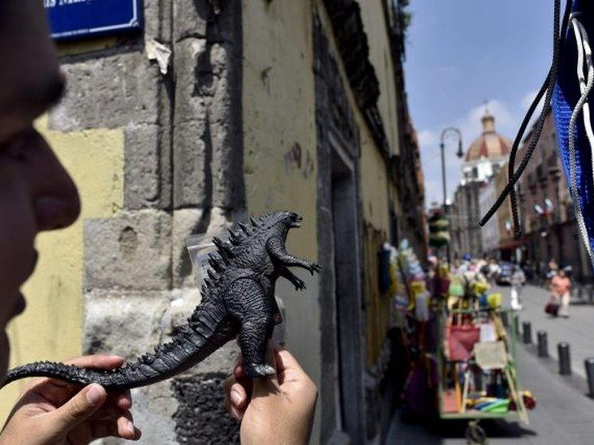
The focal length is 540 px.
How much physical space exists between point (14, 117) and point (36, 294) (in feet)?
6.66

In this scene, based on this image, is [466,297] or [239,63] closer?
[239,63]

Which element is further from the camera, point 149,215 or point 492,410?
point 492,410

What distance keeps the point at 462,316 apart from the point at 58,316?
5.88 m

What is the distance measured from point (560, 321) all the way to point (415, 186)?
685 cm

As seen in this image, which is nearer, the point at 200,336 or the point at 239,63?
the point at 200,336

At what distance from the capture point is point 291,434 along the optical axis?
1.17 m

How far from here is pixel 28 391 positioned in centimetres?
145

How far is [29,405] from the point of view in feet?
4.60

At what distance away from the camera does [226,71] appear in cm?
224

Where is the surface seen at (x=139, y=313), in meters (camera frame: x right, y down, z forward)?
(-0.62, 0.36, 2.15)

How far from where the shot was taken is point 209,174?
7.23ft

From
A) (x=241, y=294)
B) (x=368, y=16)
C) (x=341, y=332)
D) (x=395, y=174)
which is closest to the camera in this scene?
(x=241, y=294)

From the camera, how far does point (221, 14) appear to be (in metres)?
2.29

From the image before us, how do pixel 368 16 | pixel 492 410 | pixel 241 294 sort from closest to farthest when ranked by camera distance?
pixel 241 294, pixel 492 410, pixel 368 16

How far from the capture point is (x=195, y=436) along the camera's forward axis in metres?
2.08

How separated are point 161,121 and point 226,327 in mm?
1242

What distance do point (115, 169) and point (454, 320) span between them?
19.1ft

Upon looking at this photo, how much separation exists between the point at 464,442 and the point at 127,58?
5.68 meters

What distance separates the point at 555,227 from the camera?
33545mm

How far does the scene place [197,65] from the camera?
2238 millimetres

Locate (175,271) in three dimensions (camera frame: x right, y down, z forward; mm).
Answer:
(-495, 202, 2216)

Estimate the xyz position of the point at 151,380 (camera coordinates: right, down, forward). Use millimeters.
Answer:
(-352, 382, 1310)
